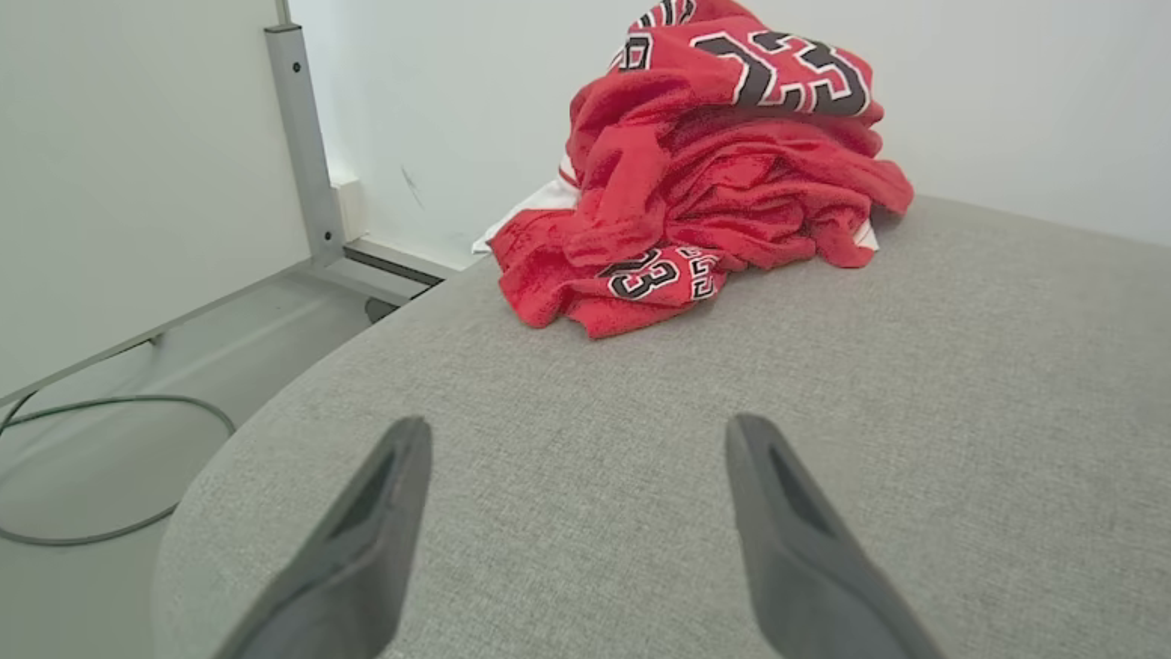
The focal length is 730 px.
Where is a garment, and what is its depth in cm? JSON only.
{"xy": [727, 172], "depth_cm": 36.8}
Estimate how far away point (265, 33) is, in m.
0.835
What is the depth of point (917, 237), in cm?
42.6
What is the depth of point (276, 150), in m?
0.896
